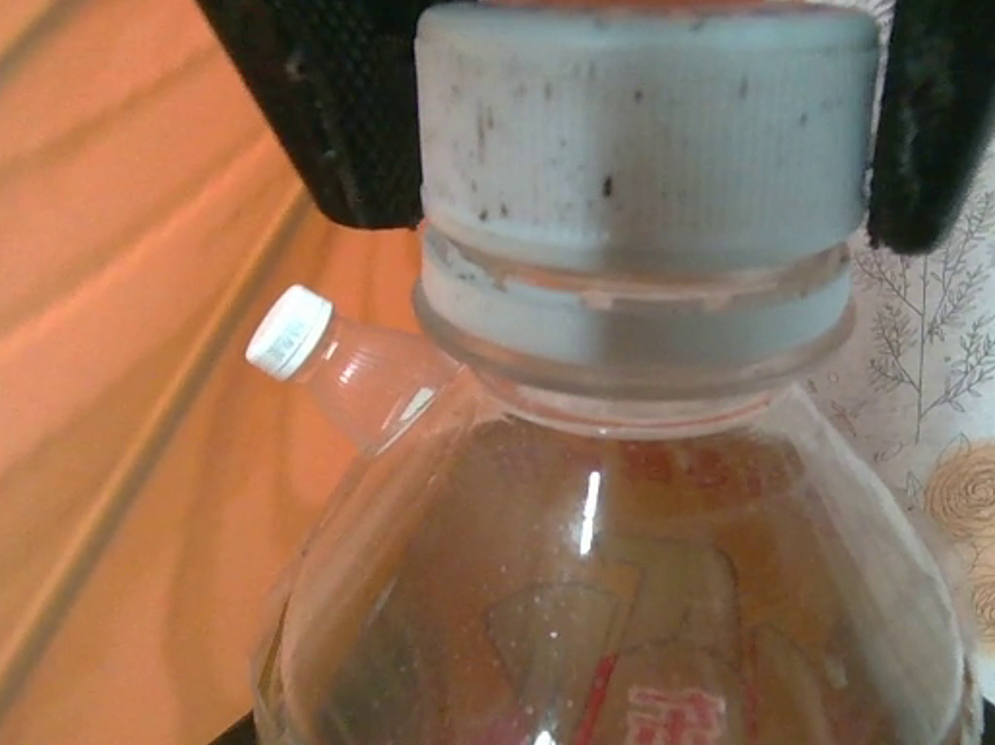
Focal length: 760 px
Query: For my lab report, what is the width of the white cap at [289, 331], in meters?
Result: 0.024 meters.
